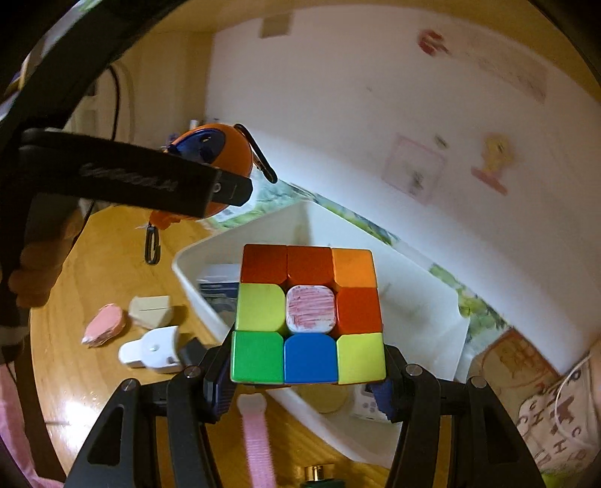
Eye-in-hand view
Need the closer of the white bin at 420,300 and the puzzle cube at 308,313 to the camera. The puzzle cube
Planning a pinch grasp on the puzzle cube at 308,313: how wide is it in metres? About 0.018 m
What's the as-the-crow-flies distance from the white bin at 420,300 to the beige block at 150,311 in metres? About 0.372 m
